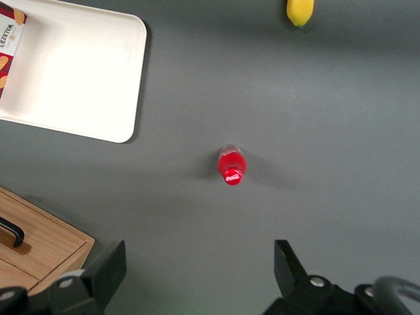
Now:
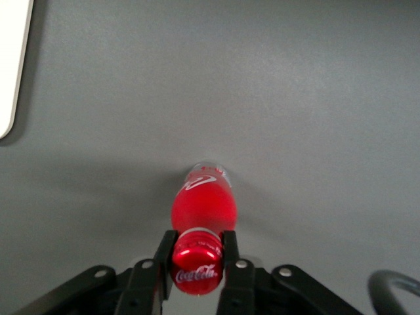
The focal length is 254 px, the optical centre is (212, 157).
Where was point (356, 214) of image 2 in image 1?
[319, 169]
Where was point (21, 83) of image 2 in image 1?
[136, 111]
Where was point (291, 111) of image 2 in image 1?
[278, 115]
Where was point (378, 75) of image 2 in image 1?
[326, 91]
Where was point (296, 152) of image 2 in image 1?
[283, 137]
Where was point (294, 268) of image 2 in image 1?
on the gripper
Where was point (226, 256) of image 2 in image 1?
on the gripper
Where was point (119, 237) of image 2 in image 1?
[190, 189]
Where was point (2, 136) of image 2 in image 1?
[128, 140]
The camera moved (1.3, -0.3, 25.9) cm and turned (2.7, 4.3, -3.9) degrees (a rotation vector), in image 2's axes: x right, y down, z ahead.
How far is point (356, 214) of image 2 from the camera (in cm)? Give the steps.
In image 1: (319, 169)
Lens distortion: small
With the camera's turn undone = (319, 169) rotated by (-2.7, -4.3, 3.9) degrees = (296, 187)
Shift in x = 296 − 356 = -60 px
Pixels from centre = 296 − 212 = 84 px
Depth = (focal length × move right − pixels from centre × move ahead) ÷ shift = (254 × 1.3 − 84 × 25.9) ÷ (-60) = (330.2 − 2175.6) ÷ (-60) = -1845.4 ÷ (-60) = 30.8 cm
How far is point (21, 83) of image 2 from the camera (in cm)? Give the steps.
In image 1: (136, 111)
Lens distortion: small
With the camera's turn undone = (136, 111) rotated by (-2.7, -4.3, 3.9) degrees = (118, 116)
Shift in x = 118 − 21 = 97 px
Pixels from centre = 118 − 212 = -94 px
Depth = (focal length × move right − pixels from centre × move ahead) ÷ shift = (254 × 1.3 − (-94) × 25.9) ÷ 97 = (330.2 − (-2434.6)) ÷ 97 = 2764.8 ÷ 97 = 28.5 cm
